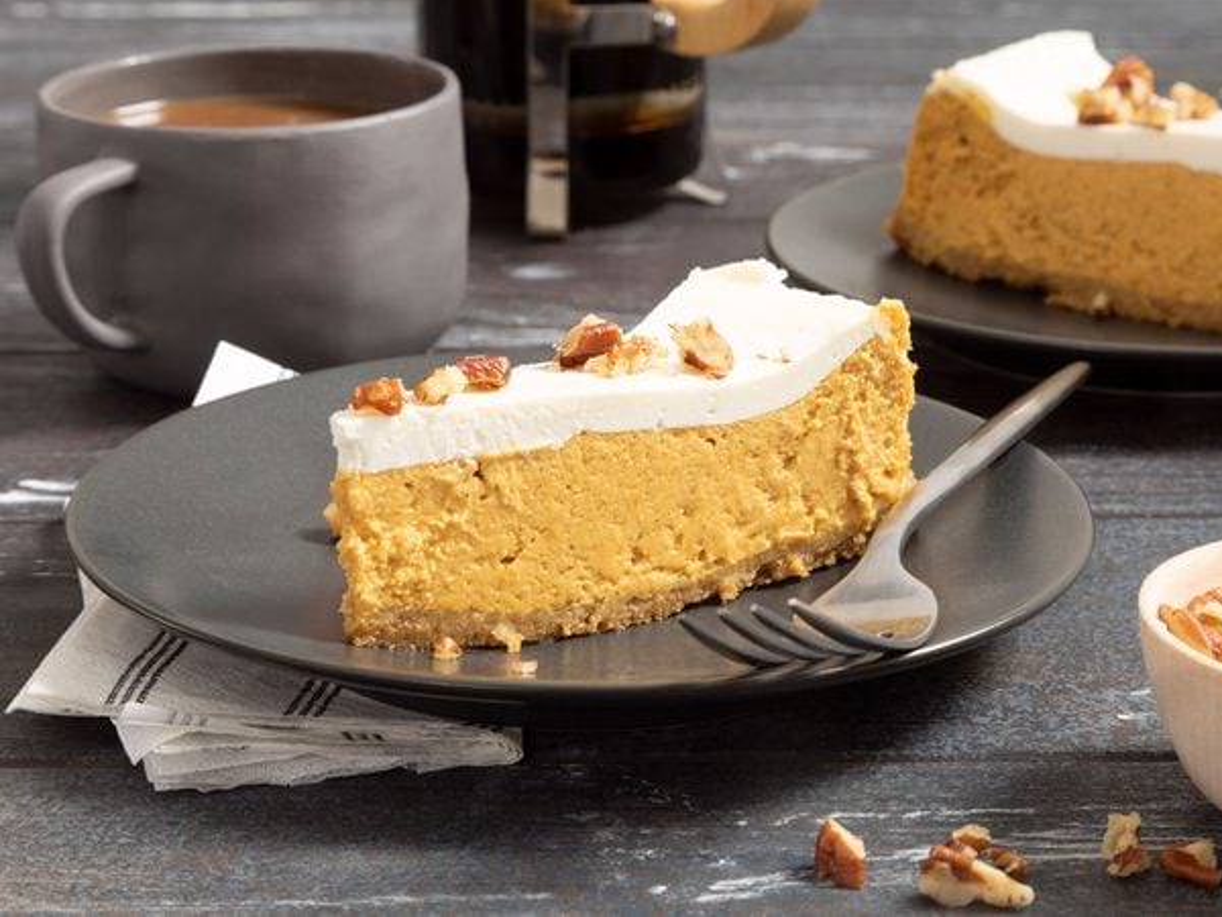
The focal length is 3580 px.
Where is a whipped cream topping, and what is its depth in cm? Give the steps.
Position in the image: (642, 398)
Edge pixels: (337, 459), (874, 312)
Size in pixels = sqrt((874 - 337)^2 + (459 - 312)^2) = 557 px
Physical size ≈ 11.7 cm
Distance from the camera = focal length * physical size / size in pixels = 3580 * 11.7 / 557 = 75.2 cm
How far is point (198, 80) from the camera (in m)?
0.959
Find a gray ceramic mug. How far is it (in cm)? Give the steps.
Position in the image: (249, 210)
Edge pixels: (17, 231), (465, 194)
Size in pixels = sqrt((465 - 17)^2 + (231 - 194)^2) = 450 px
Physical size ≈ 11.3 cm
Distance from the camera = focal length * physical size / size in pixels = 3580 * 11.3 / 450 = 89.9 cm
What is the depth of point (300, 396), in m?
0.837
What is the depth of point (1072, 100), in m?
1.003
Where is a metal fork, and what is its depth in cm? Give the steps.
Position in the image: (882, 571)
Edge pixels: (756, 665), (1086, 371)
Size in pixels = sqrt((1086 - 756)^2 + (665 - 371)^2) = 442 px
Physical size ≈ 9.0 cm
Distance from the camera = focal length * physical size / size in pixels = 3580 * 9.0 / 442 = 72.9 cm
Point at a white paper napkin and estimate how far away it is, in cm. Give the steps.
Position in the image: (235, 691)
Edge pixels: (72, 626), (516, 761)
Size in pixels = sqrt((516 - 72)^2 + (761 - 626)^2) = 464 px
Physical size ≈ 9.3 cm
Distance from the camera = focal length * physical size / size in pixels = 3580 * 9.3 / 464 = 71.8 cm
